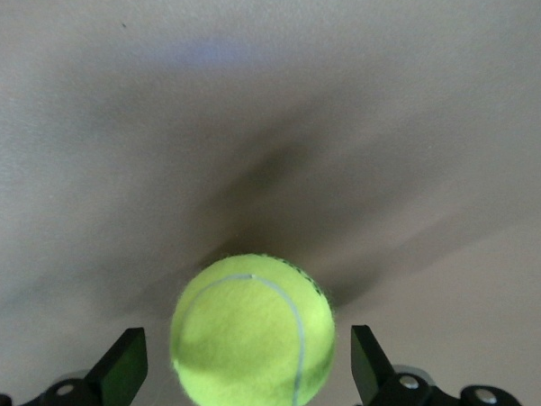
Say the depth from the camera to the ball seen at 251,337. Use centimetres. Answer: 12.0cm.
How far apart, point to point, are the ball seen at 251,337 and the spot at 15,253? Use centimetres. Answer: 11.6cm.
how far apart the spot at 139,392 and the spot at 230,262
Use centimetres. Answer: 12.1cm.
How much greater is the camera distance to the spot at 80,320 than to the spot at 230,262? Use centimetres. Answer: 3.3cm.
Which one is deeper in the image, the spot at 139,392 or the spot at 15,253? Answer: The spot at 139,392.
